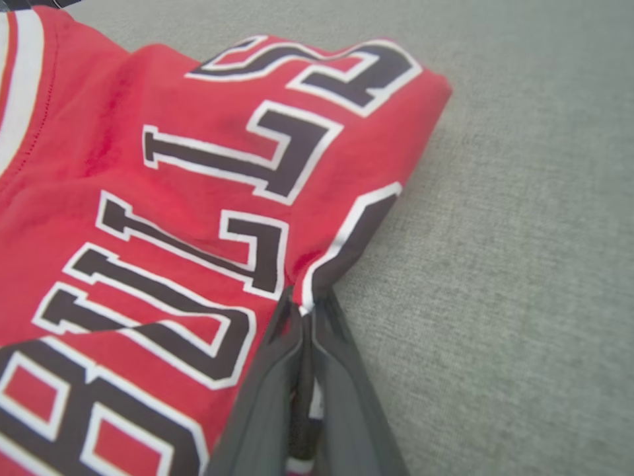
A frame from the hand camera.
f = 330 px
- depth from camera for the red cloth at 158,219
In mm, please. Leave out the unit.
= 105
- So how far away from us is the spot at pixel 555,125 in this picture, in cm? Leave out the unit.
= 11.4
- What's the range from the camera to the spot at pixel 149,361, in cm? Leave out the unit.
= 7.9
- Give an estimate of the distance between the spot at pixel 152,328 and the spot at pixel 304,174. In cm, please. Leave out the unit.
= 5.8
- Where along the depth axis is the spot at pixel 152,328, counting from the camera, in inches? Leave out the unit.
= 3.3
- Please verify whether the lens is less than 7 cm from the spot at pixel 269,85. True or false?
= False.
